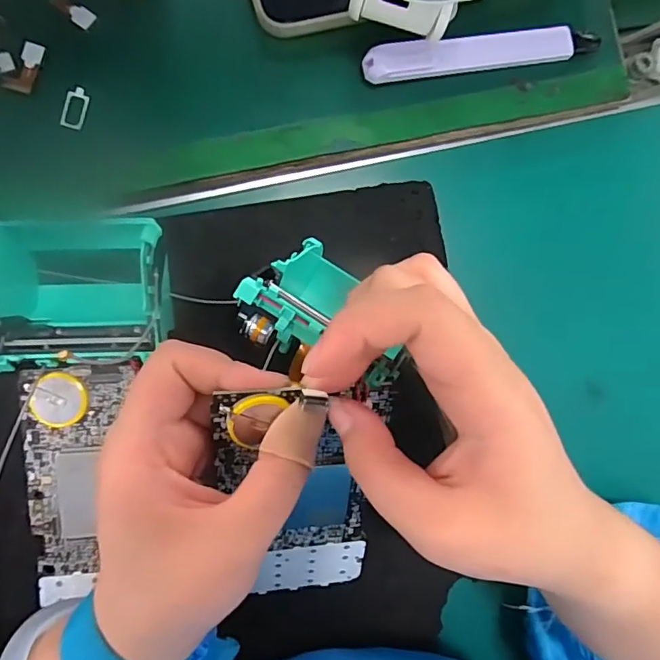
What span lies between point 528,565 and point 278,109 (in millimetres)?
221

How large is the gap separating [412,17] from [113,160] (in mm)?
152

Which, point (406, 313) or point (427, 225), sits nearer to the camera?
point (406, 313)

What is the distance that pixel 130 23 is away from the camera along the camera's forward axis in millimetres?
232

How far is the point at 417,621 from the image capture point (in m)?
0.259

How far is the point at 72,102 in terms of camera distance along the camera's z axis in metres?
0.229

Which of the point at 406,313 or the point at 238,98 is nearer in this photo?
the point at 406,313

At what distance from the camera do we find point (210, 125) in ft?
0.779

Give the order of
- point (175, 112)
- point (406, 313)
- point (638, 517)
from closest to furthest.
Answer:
point (406, 313) → point (175, 112) → point (638, 517)

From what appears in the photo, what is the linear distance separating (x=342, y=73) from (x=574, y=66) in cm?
12.7

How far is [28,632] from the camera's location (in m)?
0.191

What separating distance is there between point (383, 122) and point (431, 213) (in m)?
0.051

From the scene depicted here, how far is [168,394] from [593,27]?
0.289 meters

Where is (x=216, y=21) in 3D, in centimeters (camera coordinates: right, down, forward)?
(-5.5, -14.8, 23.9)

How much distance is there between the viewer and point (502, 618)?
275mm

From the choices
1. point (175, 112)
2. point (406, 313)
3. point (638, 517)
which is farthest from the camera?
point (638, 517)

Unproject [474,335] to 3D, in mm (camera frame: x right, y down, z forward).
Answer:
(41, 2, 142)

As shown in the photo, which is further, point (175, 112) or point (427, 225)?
point (427, 225)

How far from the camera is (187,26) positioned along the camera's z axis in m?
0.237

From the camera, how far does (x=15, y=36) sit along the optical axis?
0.222 metres

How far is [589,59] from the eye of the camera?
26.7cm

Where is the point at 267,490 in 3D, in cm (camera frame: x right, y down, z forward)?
(-2.0, 5.2, 16.2)

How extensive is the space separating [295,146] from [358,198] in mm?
40
